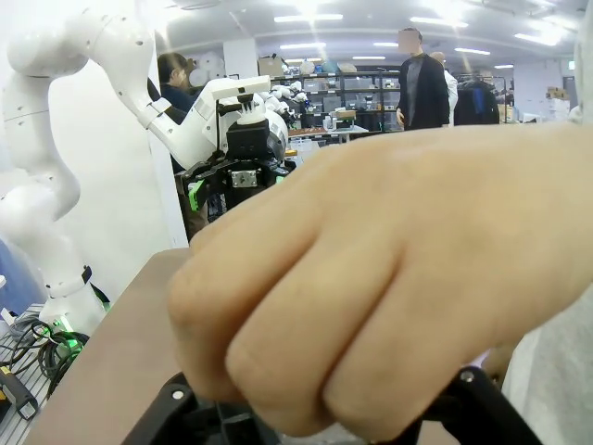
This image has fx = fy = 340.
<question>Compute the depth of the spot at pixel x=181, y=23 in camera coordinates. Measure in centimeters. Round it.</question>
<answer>Approx. 414 centimeters</answer>
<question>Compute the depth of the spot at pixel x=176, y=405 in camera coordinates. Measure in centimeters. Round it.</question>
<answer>Approx. 9 centimeters</answer>
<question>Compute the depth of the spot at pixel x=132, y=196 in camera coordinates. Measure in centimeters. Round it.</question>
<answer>Approx. 169 centimeters</answer>
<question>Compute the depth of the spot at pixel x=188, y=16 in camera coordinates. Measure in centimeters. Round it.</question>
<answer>Approx. 395 centimeters</answer>
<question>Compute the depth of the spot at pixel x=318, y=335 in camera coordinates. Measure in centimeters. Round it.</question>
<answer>Approx. 7 centimeters</answer>
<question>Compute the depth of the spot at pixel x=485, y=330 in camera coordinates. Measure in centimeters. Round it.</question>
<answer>Approx. 7 centimeters</answer>
